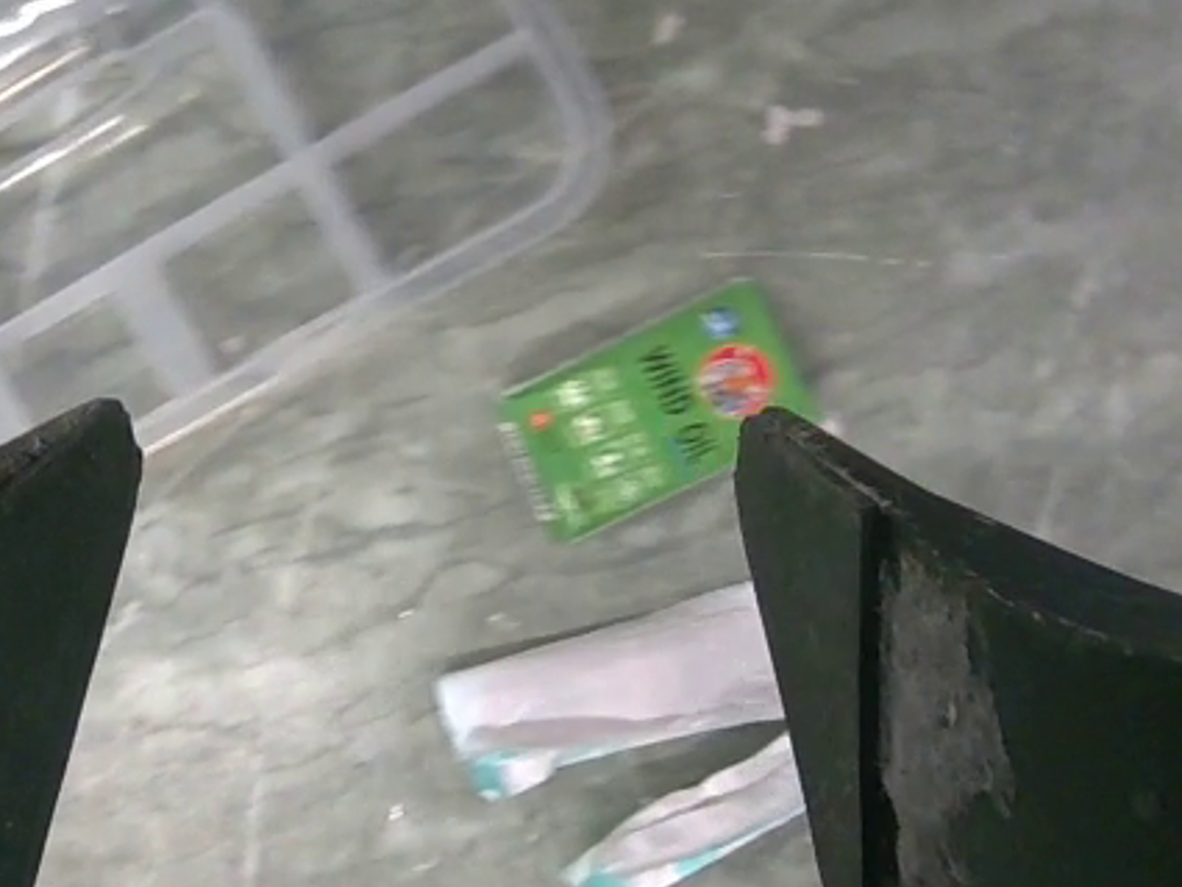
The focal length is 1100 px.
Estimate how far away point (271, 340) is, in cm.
24.6
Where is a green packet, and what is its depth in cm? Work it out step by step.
Position in the image: (618, 429)
Opposite edges: (522, 477), (785, 349)
Size in the image = sqrt((785 - 522)**2 + (477 - 349)**2) = 292 px
Actual size ~ 5.9 cm
Distance = focal length * actual size / size in the image = 1100 * 5.9 / 292 = 22.2 cm
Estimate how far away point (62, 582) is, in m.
0.124
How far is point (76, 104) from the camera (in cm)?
24.4
